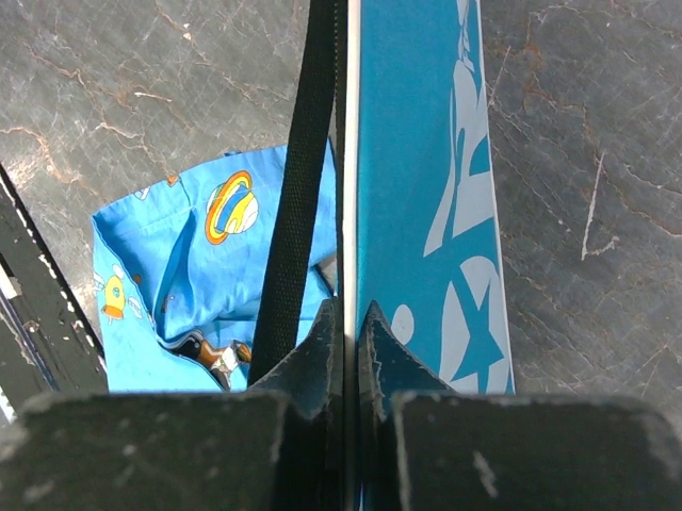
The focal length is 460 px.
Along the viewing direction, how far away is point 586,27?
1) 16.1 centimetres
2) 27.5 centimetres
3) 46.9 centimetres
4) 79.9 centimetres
2
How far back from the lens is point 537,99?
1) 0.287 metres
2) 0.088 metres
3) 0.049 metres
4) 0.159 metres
1
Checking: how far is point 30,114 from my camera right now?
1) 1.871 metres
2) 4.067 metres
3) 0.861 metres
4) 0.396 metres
4
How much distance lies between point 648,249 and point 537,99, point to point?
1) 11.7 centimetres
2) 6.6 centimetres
1
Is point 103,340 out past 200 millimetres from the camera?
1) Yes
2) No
1
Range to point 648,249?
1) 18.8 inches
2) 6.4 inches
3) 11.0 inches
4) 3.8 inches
3
